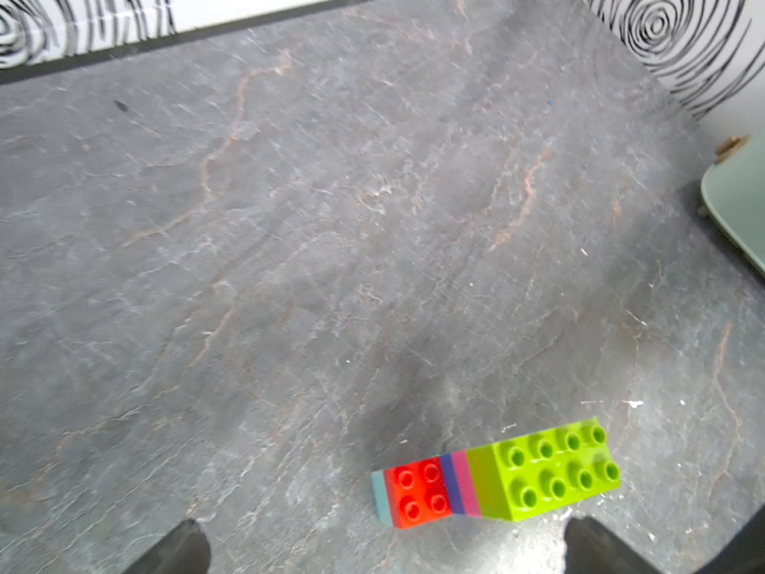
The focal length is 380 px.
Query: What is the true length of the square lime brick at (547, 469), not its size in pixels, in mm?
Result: My estimate is 68 mm.
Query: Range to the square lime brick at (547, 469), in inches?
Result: Roughly 7.0 in from the viewpoint.
